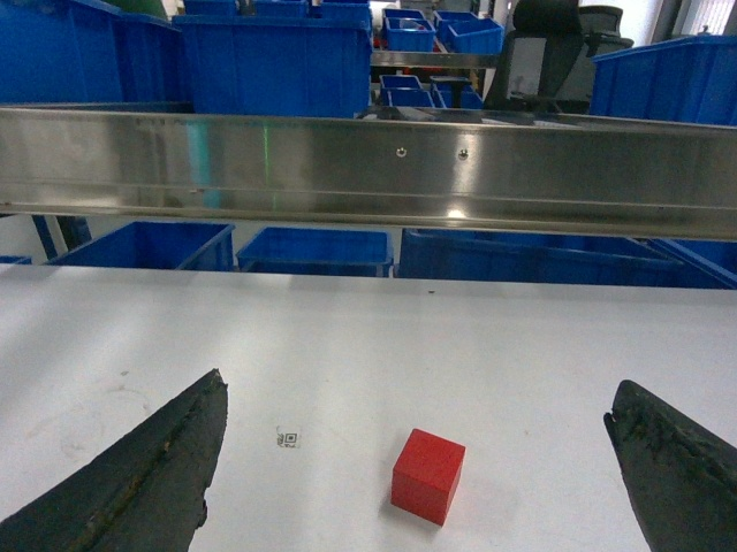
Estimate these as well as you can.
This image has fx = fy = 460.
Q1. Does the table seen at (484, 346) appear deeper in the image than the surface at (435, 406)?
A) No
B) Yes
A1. B)

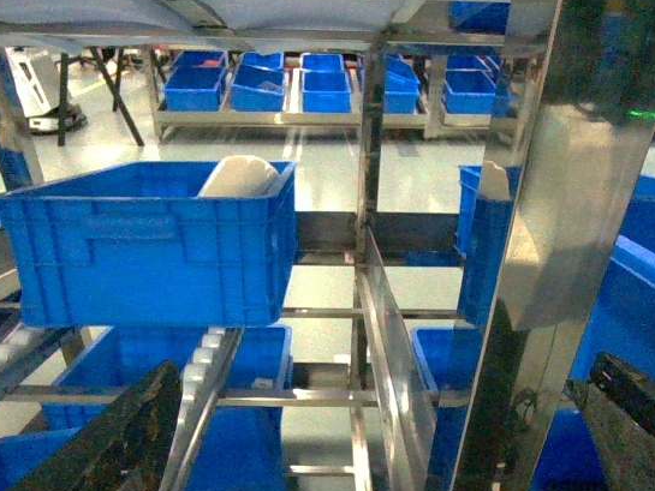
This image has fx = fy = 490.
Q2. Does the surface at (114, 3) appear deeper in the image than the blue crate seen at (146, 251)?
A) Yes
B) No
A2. B)

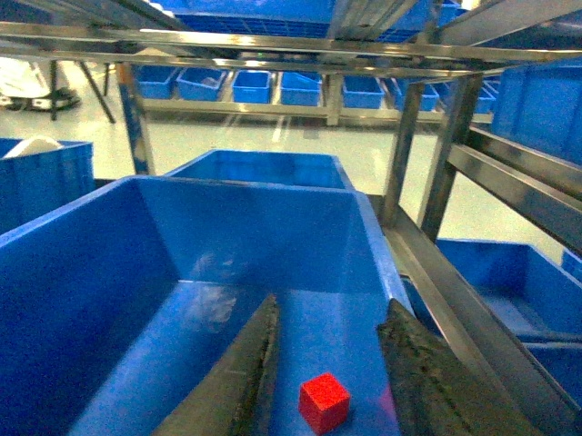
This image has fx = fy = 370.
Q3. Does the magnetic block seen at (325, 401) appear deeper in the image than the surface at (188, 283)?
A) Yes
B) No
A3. B)

